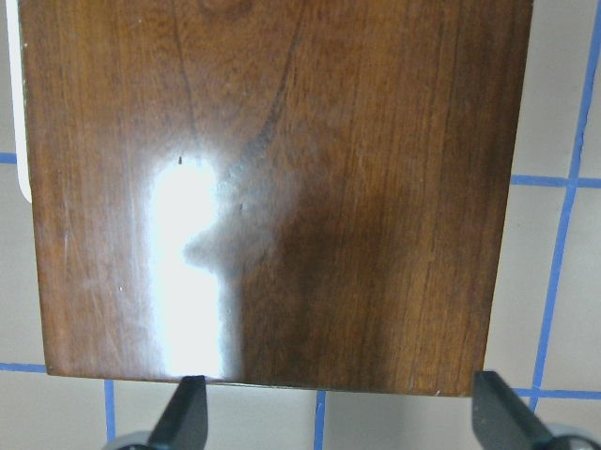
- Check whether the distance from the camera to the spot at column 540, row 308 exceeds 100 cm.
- nope
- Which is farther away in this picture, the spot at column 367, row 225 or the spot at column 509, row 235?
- the spot at column 509, row 235
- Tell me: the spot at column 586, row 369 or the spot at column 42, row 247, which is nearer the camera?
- the spot at column 42, row 247
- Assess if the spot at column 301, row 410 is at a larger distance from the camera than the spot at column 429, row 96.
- yep
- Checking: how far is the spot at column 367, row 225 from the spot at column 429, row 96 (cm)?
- approximately 7.4 cm
